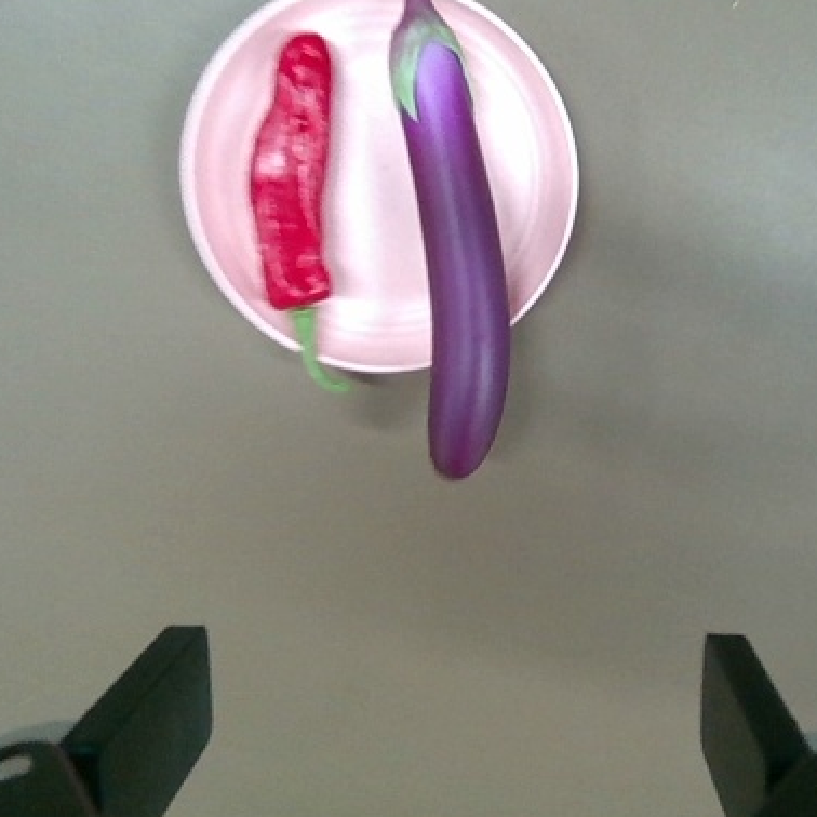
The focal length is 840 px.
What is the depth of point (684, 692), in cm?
57.5
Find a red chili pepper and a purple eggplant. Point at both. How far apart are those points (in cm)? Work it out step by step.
Red chili pepper: at (295, 135), depth ≈ 40.2 cm
Purple eggplant: at (467, 282), depth ≈ 40.1 cm
Offset across the image ≈ 10.9 cm
Depth offset = 40.2 - 40.1 = 0.1 cm
Total distance = √(offset across the image² + depth offset²) = √(10.9² + 0.1²) = 10.9 cm
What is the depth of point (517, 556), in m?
0.526
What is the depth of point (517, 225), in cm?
45.2
